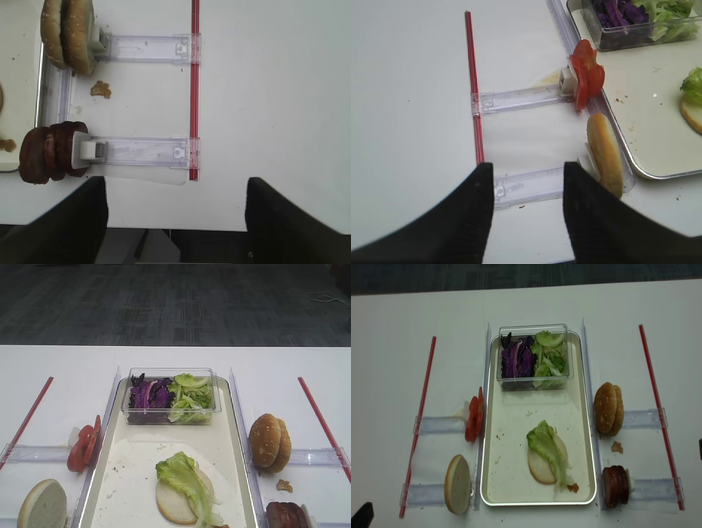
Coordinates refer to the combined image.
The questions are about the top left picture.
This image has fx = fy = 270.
| dist pixel (286,146) to the brown crumb near (101,89) | 24.2cm |
| pixel (286,146) camera distance | 33.2cm |
| pixel (178,78) distance from lens | 34.3cm |
| depth reading for the brown crumb near (101,89) | 34.1cm |
